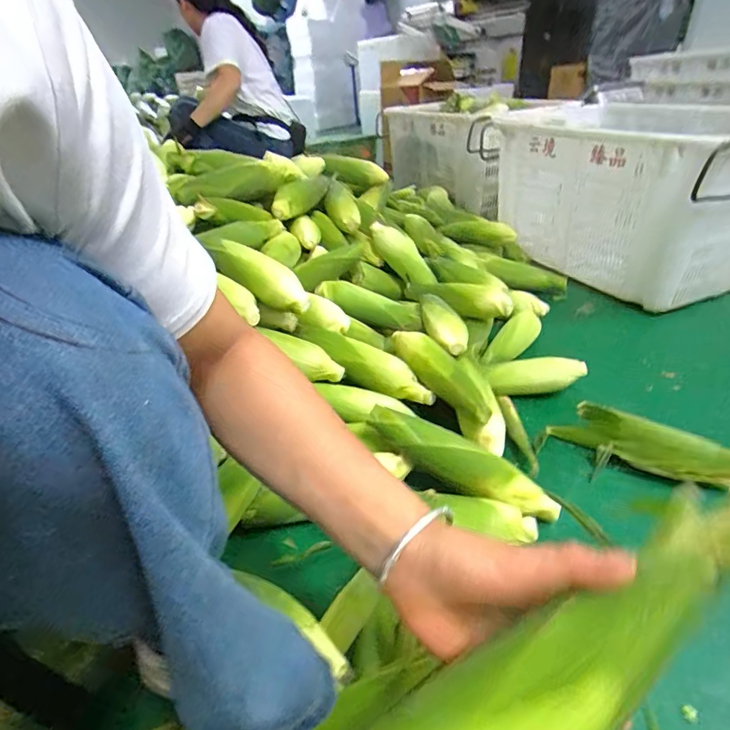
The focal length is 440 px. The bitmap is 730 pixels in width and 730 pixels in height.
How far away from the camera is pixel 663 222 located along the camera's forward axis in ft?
3.194

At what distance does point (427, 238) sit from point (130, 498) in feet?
3.448

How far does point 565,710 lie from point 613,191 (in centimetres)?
111.9

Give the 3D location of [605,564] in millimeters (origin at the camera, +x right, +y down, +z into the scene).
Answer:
(116, 96, 212)

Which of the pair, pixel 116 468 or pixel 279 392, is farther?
pixel 279 392

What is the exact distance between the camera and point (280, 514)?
0.588 metres

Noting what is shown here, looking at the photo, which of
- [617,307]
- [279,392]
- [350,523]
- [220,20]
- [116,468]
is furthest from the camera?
[220,20]

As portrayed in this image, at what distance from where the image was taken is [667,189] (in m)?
0.896

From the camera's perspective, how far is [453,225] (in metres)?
1.292

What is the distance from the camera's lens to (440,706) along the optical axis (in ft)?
0.712

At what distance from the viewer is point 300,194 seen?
3.140ft

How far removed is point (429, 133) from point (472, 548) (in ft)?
5.426

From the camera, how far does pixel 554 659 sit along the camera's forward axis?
0.204 meters

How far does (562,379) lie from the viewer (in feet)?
2.448

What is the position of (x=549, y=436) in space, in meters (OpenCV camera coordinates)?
(0.296, 0.114, 0.706)

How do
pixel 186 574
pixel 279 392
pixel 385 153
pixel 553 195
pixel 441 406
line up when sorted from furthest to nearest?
pixel 385 153
pixel 553 195
pixel 441 406
pixel 279 392
pixel 186 574

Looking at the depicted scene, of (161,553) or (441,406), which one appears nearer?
(161,553)

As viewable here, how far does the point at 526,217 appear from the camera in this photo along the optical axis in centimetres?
135.4

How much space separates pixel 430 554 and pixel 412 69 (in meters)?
2.477

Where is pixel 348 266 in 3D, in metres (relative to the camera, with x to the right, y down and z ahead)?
(-0.032, -0.194, 0.873)

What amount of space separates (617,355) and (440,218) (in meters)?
0.617

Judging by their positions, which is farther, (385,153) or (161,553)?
(385,153)

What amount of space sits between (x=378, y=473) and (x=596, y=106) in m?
1.611
